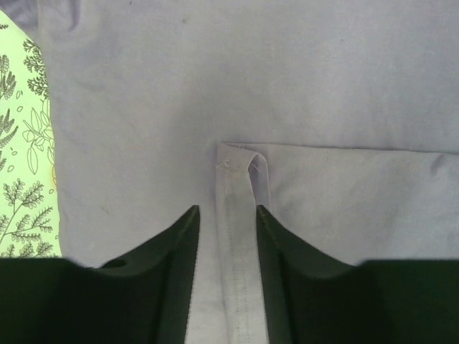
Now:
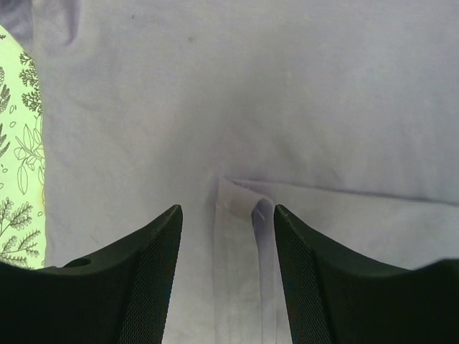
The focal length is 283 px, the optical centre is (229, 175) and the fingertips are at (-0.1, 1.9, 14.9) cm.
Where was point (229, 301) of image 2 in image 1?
[232, 252]
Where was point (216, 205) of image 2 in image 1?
[216, 166]
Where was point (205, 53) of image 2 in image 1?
[198, 33]
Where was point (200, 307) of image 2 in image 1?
[207, 262]
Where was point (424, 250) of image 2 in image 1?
[395, 192]
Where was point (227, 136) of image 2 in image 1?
[222, 105]
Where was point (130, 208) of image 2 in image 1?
[137, 178]
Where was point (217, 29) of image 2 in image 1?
[207, 11]
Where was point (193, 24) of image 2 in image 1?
[185, 7]
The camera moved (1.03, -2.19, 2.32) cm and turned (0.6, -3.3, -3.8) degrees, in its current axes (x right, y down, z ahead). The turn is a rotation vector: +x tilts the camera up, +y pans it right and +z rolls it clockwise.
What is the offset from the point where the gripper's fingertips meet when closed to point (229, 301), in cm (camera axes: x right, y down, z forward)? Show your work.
In image 1: (232, 252)
Lens distortion: small
Without the rotation = (232, 252) rotated by (-0.6, 3.3, 3.8) degrees = (243, 256)
Disparity in y = 256 - 301 = -45 px
Pixels from centre = 256 - 175 = 81 px
Depth = (focal length · move down - pixels from centre · move ahead) / disparity = (283 · (-2.19) - 81 · 2.32) / (-45) = (-619.77 - 187.92) / (-45) = -807.69 / (-45) = 17.9 cm
Right of the camera = (x - centre x) · depth / focal length = (229 - 229) · 17.9 / 283 = 0.0 cm
Down from the camera = (y - centre y) · depth / focal length = (301 - 175) · 17.9 / 283 = 8.0 cm
From the fingertips = (right, down, depth) - fingertips = (0.0, 8.0, 17.9) - (-0.1, 1.9, 14.9) = (0.1, 6.1, 3.0) cm
If I closed now, would that point be between the fingertips? no
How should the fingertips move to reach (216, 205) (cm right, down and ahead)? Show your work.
In image 1: (216, 166)
Lens distortion: small
Without the rotation = (216, 166) rotated by (-0.6, 3.3, 3.8) degrees = (233, 169)
Disparity in y = 169 - 205 = -36 px
Pixels from centre = 169 - 175 = -6 px
Depth = (focal length · move down - pixels from centre · move ahead) / disparity = (283 · (-2.19) - (-6) · 2.32) / (-36) = (-619.77 - (-13.92)) / (-36) = -605.85 / (-36) = 16.8 cm
Right of the camera = (x - centre x) · depth / focal length = (216 - 229) · 16.8 / 283 = -0.8 cm
Down from the camera = (y - centre y) · depth / focal length = (205 - 175) · 16.8 / 283 = 1.8 cm
From the fingertips = (right, down, depth) - fingertips = (-0.8, 1.8, 16.8) - (-0.1, 1.9, 14.9) = (-0.7, -0.1, 1.9) cm
If I closed now, would that point be between the fingertips? maybe
